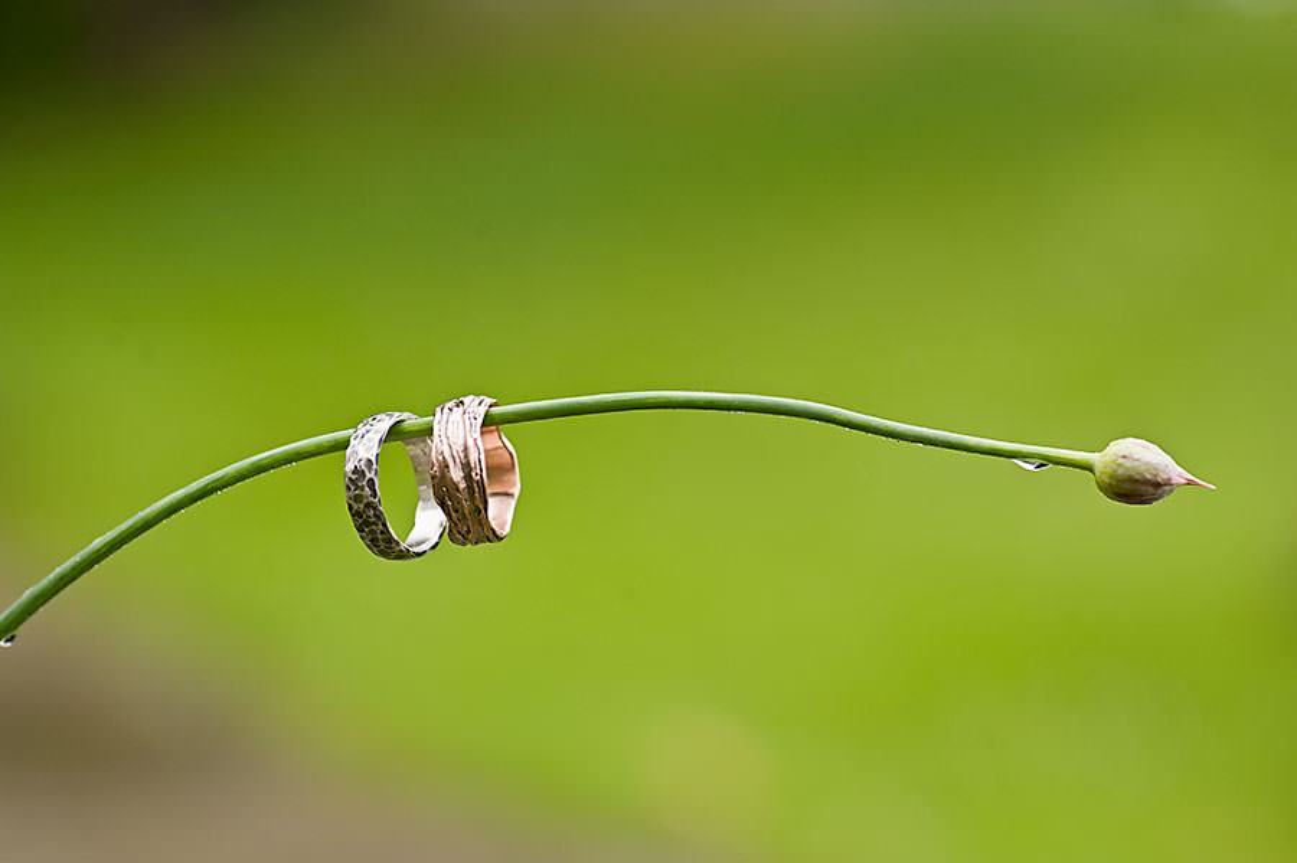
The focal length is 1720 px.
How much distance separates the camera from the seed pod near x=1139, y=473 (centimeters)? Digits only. 21.9
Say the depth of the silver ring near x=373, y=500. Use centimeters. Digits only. 24.9
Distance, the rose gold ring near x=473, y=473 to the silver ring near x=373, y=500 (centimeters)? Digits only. 1.6
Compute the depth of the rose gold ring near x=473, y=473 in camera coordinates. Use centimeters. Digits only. 25.6
